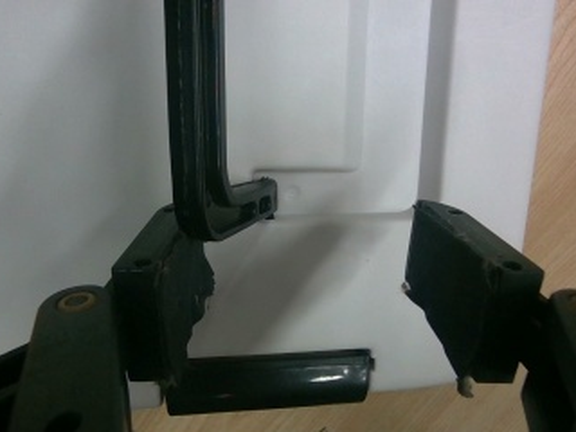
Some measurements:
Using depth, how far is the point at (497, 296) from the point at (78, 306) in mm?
74
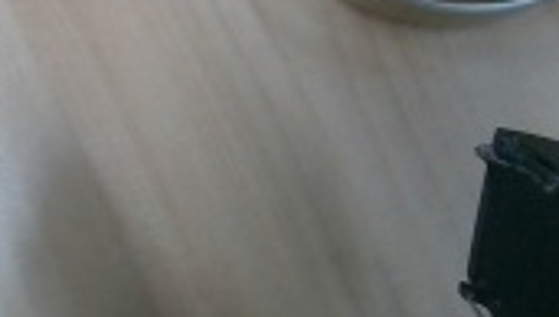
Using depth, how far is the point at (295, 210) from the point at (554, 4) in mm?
64
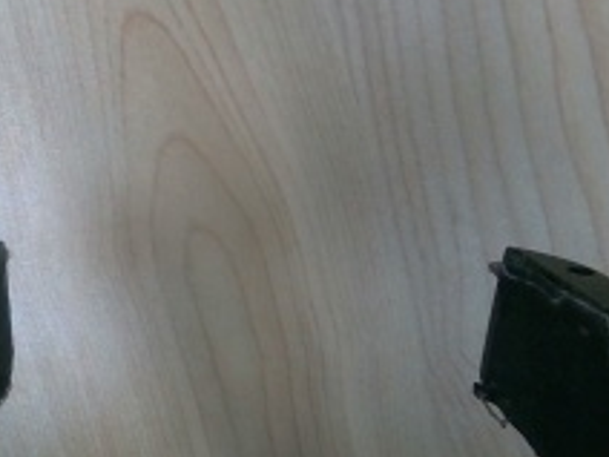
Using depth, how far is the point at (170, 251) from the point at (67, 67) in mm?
50
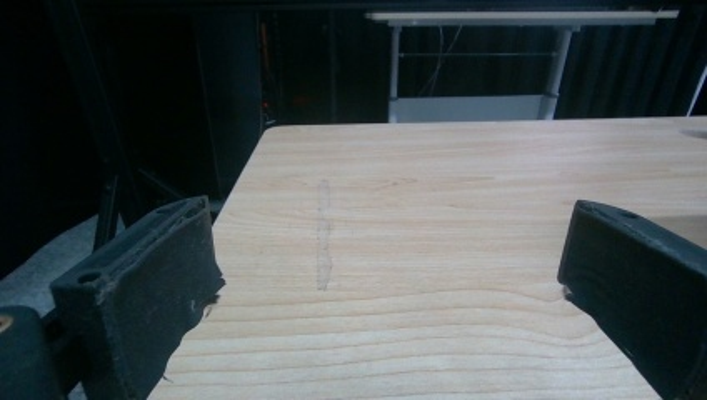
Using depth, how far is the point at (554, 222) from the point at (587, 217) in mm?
204
